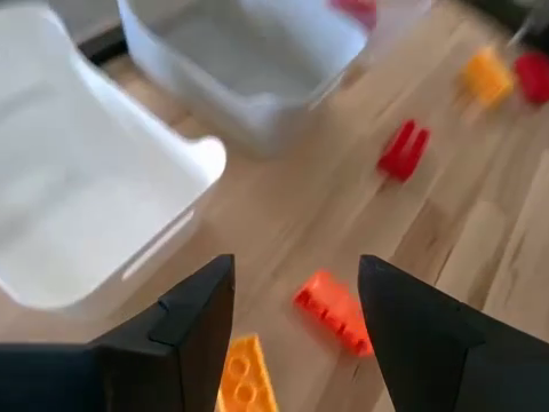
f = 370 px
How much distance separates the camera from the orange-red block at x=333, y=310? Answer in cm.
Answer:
25.4
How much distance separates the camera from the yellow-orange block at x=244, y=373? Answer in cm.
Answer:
23.1
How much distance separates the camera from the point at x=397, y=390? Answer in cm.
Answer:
8.4
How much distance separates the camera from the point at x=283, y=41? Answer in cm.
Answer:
39.0
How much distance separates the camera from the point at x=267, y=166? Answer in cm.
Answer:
33.7
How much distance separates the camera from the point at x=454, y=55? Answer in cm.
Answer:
50.1
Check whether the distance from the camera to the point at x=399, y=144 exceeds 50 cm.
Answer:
No
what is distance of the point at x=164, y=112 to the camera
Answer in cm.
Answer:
34.0
